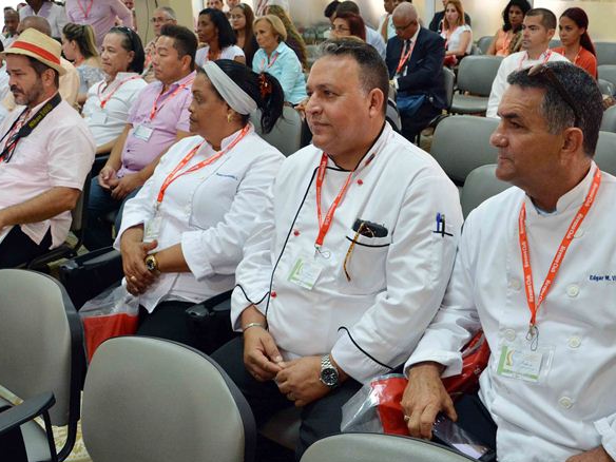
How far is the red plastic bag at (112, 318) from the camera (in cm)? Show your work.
Opposite edges: (123, 284), (88, 362)
Real size ≈ 31.6 cm
Size in pixels = √((123 − 88)² + (362 − 284)²) = 85 px
Focal length ≈ 660 px
Depth = focal length × real size / size in pixels = 660 × 31.6 / 85 = 245.4 cm
